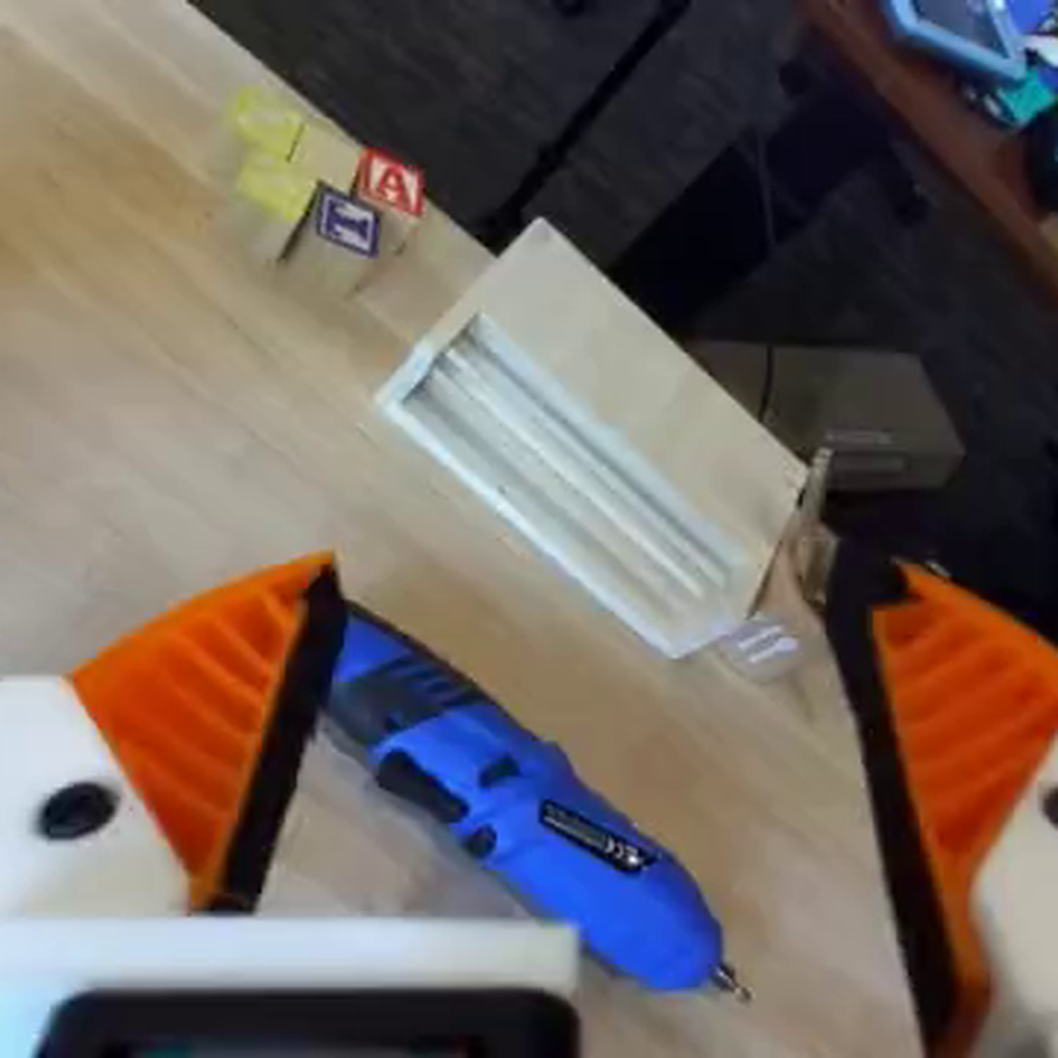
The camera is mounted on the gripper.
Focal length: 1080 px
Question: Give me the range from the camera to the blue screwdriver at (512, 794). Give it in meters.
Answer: 0.382m

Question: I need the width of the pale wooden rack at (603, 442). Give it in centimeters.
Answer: 12.1cm

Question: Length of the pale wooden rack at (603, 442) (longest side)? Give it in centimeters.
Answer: 18.5cm

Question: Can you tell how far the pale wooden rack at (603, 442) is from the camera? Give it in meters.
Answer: 0.477m

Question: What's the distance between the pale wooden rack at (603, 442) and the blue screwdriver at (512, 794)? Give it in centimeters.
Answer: 16.6cm

